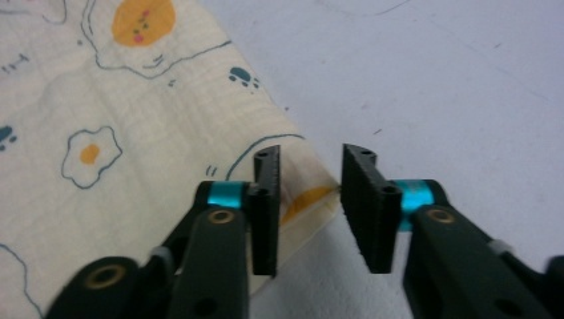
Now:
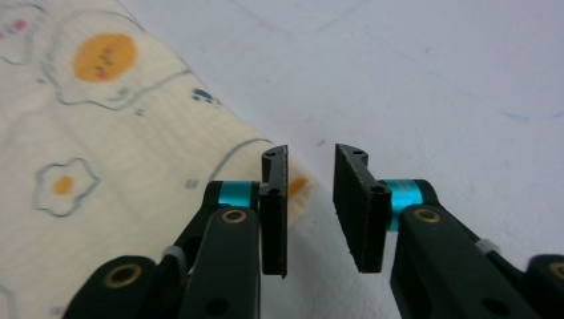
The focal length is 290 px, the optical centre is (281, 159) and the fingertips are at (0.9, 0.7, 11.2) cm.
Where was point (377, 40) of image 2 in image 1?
[440, 30]
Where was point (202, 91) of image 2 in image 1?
[242, 69]
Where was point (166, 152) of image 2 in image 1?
[192, 130]
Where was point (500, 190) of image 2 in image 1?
out of view
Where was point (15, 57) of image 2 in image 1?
[53, 16]
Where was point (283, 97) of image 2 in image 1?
[330, 84]
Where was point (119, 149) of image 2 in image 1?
[146, 121]
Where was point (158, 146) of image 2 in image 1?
[185, 123]
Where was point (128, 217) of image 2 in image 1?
[144, 198]
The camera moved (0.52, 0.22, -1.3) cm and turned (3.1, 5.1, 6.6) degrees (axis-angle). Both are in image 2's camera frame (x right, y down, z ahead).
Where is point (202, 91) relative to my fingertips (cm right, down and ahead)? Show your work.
In image 1: (242, 69)
Lens distortion: small
Corrected for the turn = (242, 69) rotated by (-3.1, -5.1, -6.6) degrees = (207, 91)
Shift in x = 207 - 202 = 5 px, too small to triangulate
Depth by eye ≈ 16.1 cm
Right of the camera = (x - centre x) * depth / focal length = (202 - 281) * 16.1 / 290 = -4.4 cm
Down from the camera = (y - centre y) * depth / focal length = (91 - 159) * 16.1 / 290 = -3.8 cm
From the fingertips = (right, down, depth) - fingertips = (-4.4, -3.8, 16.1) - (0.9, 0.7, 11.2) = (-5.3, -4.5, 4.9) cm
Is that point where the fingertips would close? no
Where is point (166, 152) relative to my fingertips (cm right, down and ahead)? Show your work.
In image 1: (192, 130)
Lens distortion: small
Corrected for the turn = (192, 130) rotated by (-3.1, -5.1, -6.6) degrees = (161, 157)
Shift in x = 161 - 166 = -5 px, too small to triangulate
Depth by eye ≈ 14.5 cm
Right of the camera = (x - centre x) * depth / focal length = (166 - 281) * 14.5 / 290 = -5.8 cm
Down from the camera = (y - centre y) * depth / focal length = (152 - 159) * 14.5 / 290 = -0.3 cm
From the fingertips = (right, down, depth) - fingertips = (-5.8, -0.3, 14.5) - (0.9, 0.7, 11.2) = (-6.7, -1.0, 3.3) cm
Is that point where the fingertips would close? no
